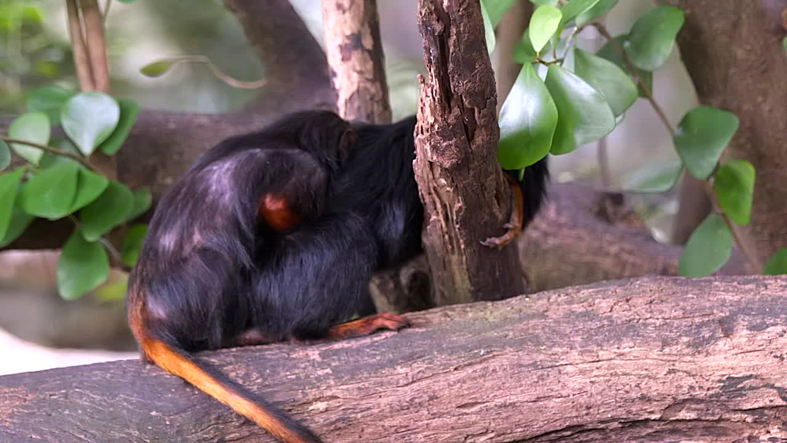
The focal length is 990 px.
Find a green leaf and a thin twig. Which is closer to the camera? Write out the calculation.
Green leaf: pixel (525, 121), depth ≈ 51.3 cm
Thin twig: pixel (671, 129), depth ≈ 67.3 cm
Depths: 51.3 < 67.3
Closer to the camera: green leaf
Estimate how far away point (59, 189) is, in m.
0.64
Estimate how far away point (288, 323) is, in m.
0.55
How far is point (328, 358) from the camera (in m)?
0.52
